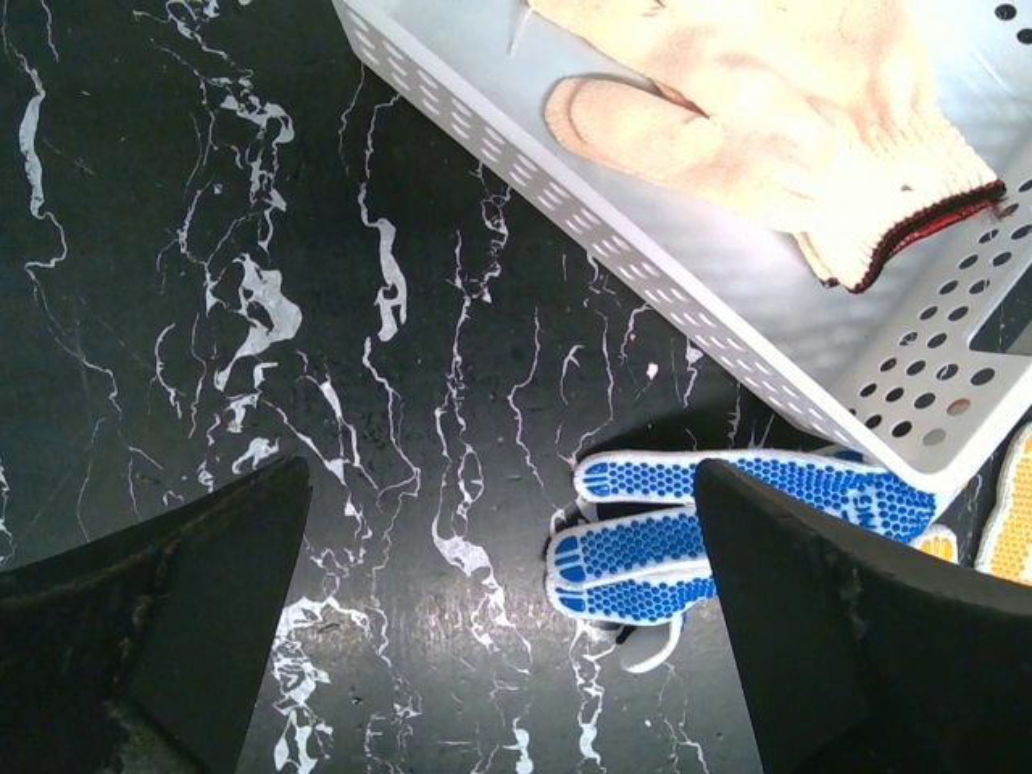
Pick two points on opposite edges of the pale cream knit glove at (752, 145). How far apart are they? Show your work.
Actual span ≈ 15.9 cm
Edges: (565, 145), (968, 145)
Apparent span = 968 − 565 = 403 px
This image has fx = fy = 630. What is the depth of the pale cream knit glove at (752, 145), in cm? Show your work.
Depth = focal length × actual span ÷ apparent span = 630 × 15.9 ÷ 403 = 24.9 cm
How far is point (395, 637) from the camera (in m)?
0.295
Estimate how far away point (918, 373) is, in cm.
26.5
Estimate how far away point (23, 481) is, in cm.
27.0
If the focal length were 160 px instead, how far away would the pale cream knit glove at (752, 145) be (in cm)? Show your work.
Depth = focal length × actual span ÷ apparent span = 160 × 15.9 ÷ 403 = 6.3 cm
